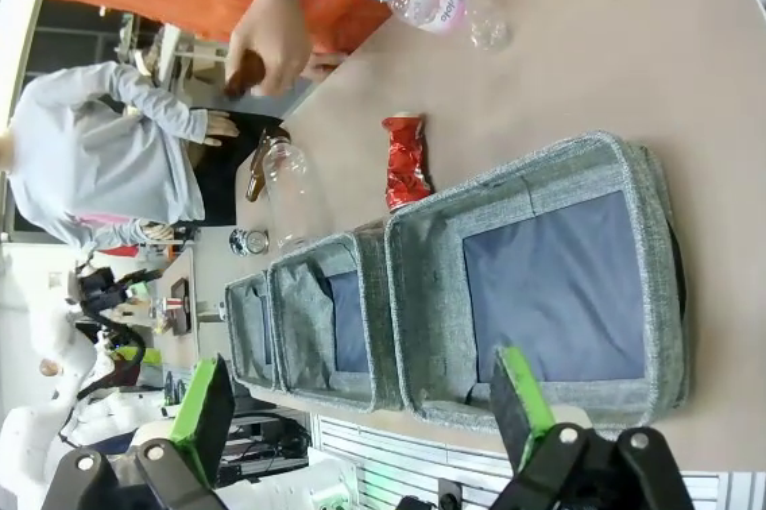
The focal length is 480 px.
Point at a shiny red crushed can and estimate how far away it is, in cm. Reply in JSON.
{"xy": [409, 185], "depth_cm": 58.8}
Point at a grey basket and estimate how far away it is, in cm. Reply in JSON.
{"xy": [595, 172], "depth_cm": 38.3}
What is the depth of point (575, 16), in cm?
40.7
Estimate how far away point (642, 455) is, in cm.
8.4
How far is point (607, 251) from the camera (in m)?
0.376
